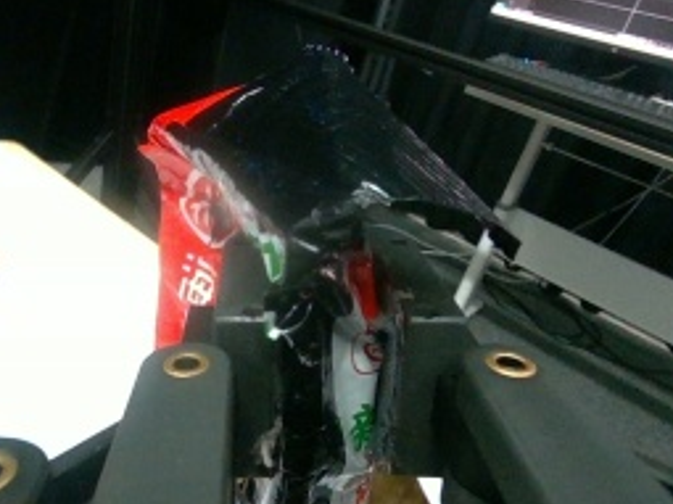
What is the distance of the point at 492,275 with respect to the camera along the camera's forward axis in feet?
6.83

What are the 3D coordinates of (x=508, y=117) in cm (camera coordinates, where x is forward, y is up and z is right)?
(201.6, 45.2, 56.5)

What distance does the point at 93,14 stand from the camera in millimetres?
1442

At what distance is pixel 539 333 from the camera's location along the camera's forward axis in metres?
1.86

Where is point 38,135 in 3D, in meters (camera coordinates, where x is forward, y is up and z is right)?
(1.486, 0.322, -0.823)

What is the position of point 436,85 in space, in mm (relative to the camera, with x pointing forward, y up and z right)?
(2113, 595, 349)

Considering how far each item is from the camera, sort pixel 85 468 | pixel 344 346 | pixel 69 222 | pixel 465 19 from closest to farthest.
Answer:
pixel 85 468
pixel 344 346
pixel 69 222
pixel 465 19

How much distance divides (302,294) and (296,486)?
0.099 ft

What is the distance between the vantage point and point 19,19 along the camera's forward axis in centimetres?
127.1

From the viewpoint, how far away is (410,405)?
0.268ft

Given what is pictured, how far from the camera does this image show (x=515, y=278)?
211.9 cm

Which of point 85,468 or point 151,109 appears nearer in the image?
point 85,468

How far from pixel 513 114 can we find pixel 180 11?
1.14 meters

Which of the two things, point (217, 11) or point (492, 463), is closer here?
point (492, 463)

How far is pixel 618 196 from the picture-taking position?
1.76m

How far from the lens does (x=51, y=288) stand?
46.1 centimetres

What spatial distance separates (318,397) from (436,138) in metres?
2.16

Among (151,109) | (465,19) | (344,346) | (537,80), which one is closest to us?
(344,346)

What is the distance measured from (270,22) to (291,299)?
1470mm

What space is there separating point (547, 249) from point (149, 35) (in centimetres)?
121.9

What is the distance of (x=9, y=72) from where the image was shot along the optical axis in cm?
131.0

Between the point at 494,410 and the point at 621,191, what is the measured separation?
1863 millimetres

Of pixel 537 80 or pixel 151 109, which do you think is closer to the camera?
pixel 537 80
